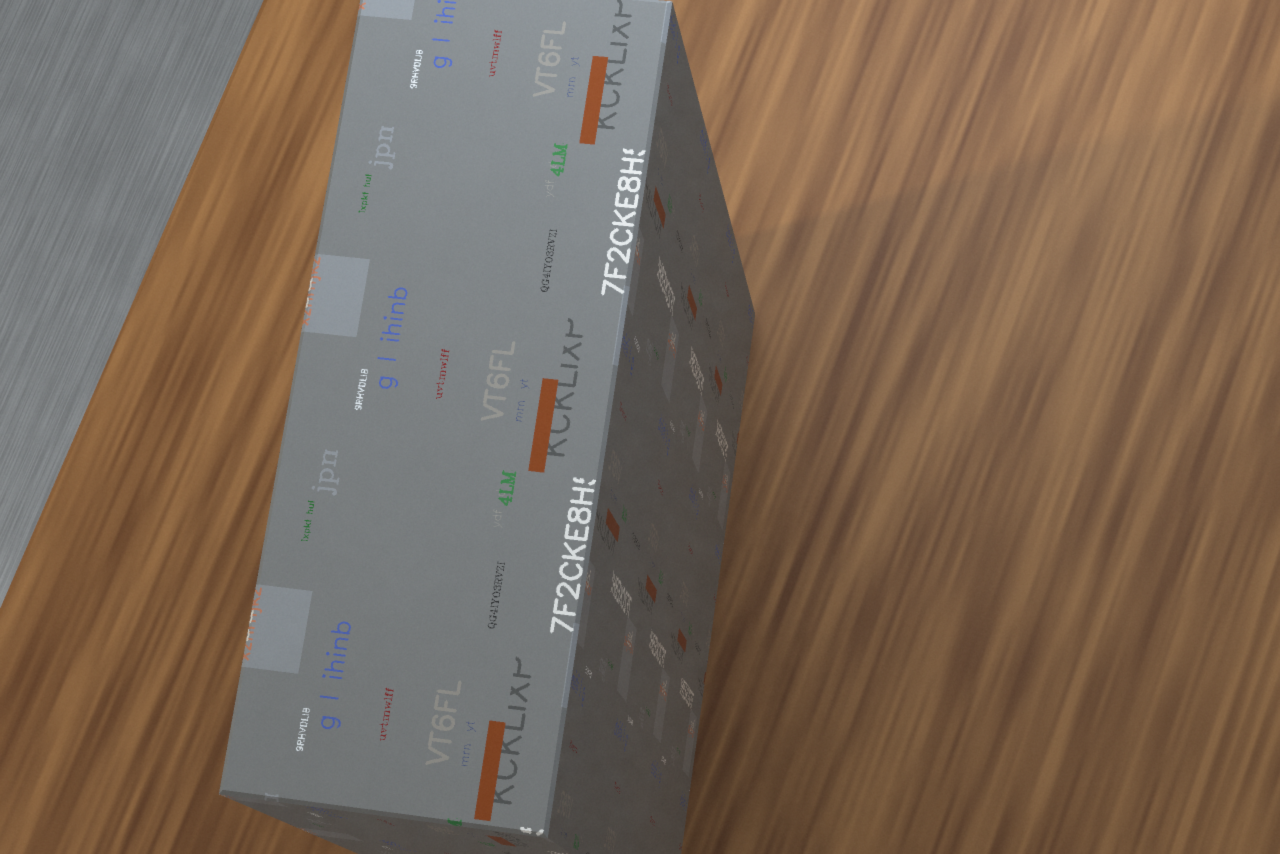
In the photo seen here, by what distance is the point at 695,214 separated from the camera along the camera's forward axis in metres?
0.583

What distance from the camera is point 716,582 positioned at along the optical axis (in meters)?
0.699

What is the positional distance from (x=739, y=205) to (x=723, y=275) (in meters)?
0.090

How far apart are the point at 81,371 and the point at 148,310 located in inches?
26.06

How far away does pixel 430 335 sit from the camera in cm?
50.6

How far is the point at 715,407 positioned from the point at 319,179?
0.508 ft

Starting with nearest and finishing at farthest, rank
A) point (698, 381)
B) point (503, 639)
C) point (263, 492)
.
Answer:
point (503, 639), point (698, 381), point (263, 492)

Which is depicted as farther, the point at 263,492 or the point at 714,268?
the point at 263,492

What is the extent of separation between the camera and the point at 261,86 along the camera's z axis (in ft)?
2.479

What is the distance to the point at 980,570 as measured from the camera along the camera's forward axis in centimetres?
69.7

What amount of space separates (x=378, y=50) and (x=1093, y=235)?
0.854ft

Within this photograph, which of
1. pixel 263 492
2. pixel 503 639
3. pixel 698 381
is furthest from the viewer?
pixel 263 492

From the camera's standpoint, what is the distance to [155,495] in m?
0.729

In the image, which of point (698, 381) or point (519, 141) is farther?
point (698, 381)

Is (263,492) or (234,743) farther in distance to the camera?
(263,492)

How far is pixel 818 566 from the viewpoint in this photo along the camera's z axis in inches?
27.65

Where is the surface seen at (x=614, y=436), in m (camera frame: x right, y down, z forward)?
(-0.005, 0.002, 0.506)

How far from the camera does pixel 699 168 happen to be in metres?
0.582

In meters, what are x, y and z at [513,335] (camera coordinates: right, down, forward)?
(-0.024, -0.017, 0.504)

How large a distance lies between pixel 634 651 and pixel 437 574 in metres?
0.081

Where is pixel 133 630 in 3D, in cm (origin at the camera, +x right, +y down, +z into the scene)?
(-13.7, 5.5, 72.0)

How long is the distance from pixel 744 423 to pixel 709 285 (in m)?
0.100

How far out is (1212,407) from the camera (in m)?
0.700
